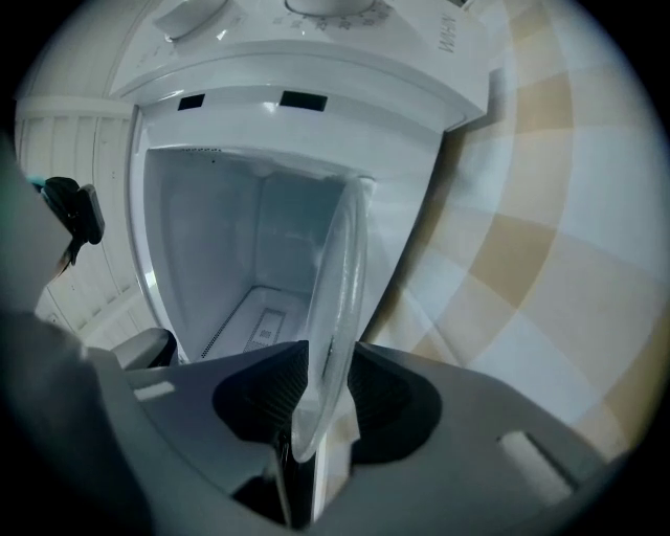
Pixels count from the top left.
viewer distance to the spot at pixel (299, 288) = 40.9 cm
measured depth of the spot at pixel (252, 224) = 30.8 cm
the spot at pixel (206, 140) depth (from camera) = 7.4 cm
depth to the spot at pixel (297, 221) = 32.5 cm
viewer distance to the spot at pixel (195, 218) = 14.8 cm
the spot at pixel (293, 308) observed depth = 38.3 cm
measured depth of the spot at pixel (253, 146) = 7.9 cm
